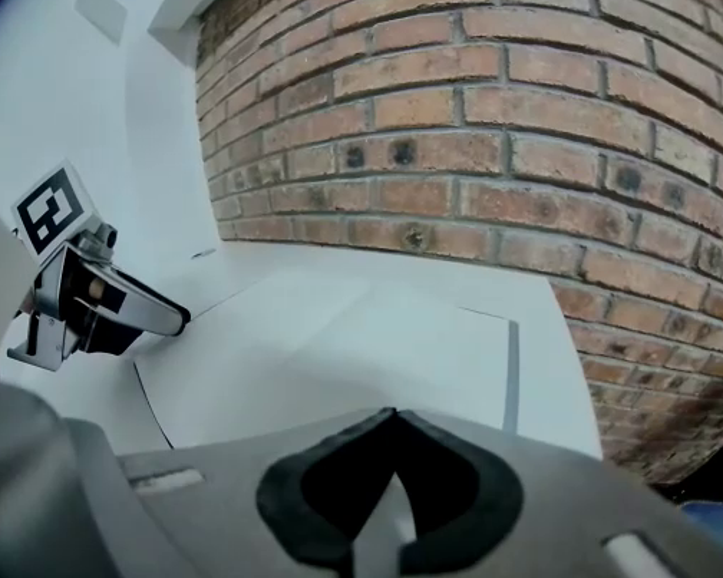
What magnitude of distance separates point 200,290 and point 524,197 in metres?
0.466

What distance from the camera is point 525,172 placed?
203 mm

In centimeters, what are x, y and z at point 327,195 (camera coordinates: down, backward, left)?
(-16.0, -36.5, 6.0)

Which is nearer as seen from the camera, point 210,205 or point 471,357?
point 471,357

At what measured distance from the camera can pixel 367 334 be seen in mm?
176

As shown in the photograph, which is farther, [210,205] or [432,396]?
[210,205]

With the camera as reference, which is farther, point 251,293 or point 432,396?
point 251,293

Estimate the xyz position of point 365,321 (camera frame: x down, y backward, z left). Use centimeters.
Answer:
(2.9, -19.2, -0.3)

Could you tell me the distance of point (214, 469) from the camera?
10.2 cm

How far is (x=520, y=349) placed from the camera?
0.138 meters

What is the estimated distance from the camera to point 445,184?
0.262 meters

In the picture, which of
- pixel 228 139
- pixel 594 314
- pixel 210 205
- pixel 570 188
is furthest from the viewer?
pixel 210 205

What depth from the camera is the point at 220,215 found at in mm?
572

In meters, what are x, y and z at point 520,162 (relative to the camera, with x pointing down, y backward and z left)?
(-0.157, -0.201, -0.184)

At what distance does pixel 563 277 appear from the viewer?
222 millimetres

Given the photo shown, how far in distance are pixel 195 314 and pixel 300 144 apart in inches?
12.41

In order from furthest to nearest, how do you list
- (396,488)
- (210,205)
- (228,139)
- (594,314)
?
1. (210,205)
2. (228,139)
3. (594,314)
4. (396,488)

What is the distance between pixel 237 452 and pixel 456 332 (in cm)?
18.2

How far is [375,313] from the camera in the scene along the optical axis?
0.203m

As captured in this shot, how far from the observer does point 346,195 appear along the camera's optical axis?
34.7 cm

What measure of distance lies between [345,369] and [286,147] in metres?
0.406

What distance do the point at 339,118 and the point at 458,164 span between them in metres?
0.195

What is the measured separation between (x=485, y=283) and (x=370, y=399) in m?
0.197
